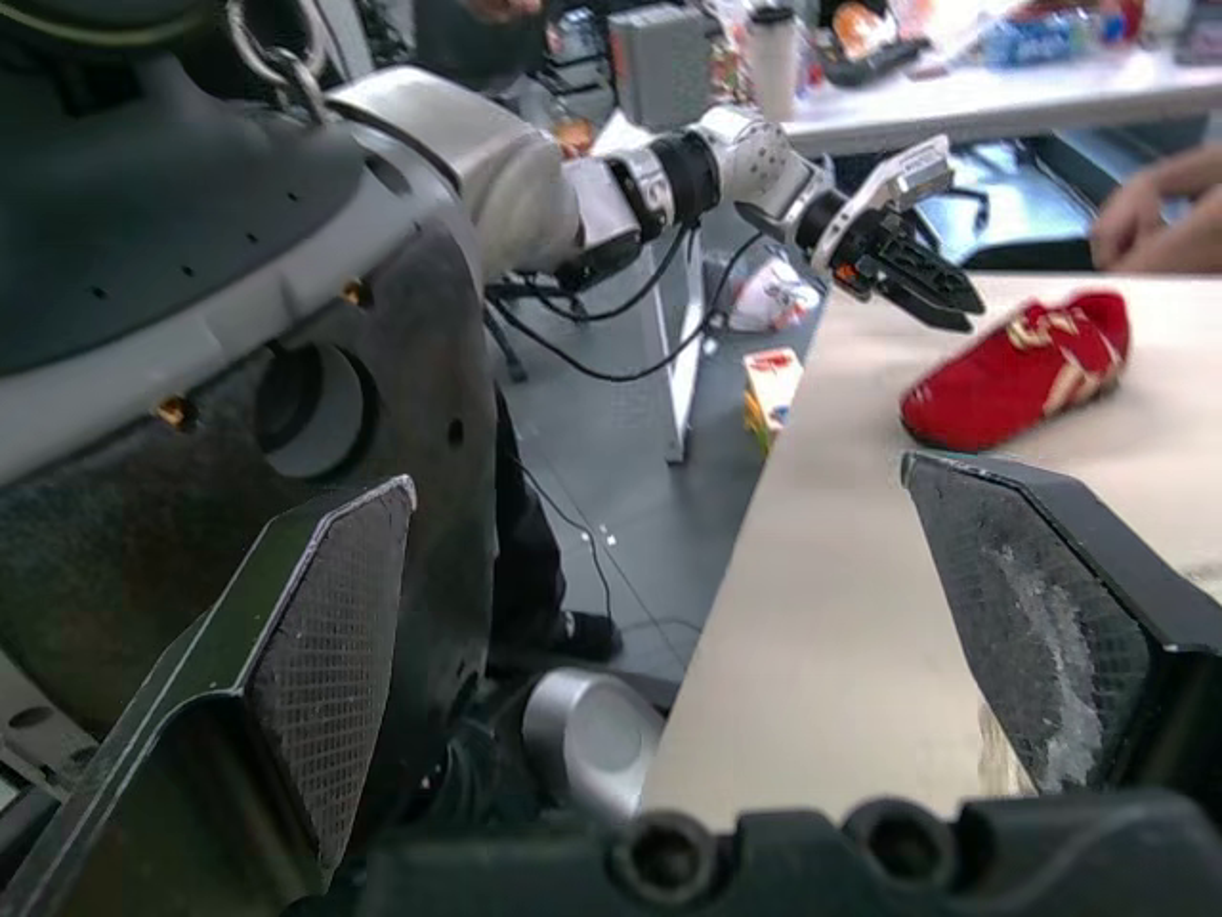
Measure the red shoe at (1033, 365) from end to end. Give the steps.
Physical span ≈ 15.3 cm
Edge pixels: (905, 427), (1127, 320)
Span in pixels = √((1127 - 905)² + (427 - 320)²) = 246 px
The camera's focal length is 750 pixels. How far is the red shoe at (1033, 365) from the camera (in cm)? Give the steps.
Distance from the camera = focal length × physical span / span in pixels = 750 × 15.3 / 246 = 46.6 cm
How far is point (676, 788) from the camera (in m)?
0.347
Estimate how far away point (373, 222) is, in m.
0.245
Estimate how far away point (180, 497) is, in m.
0.191
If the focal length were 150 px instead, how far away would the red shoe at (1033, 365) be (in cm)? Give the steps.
Distance from the camera = focal length × physical span / span in pixels = 150 × 15.3 / 246 = 9.3 cm
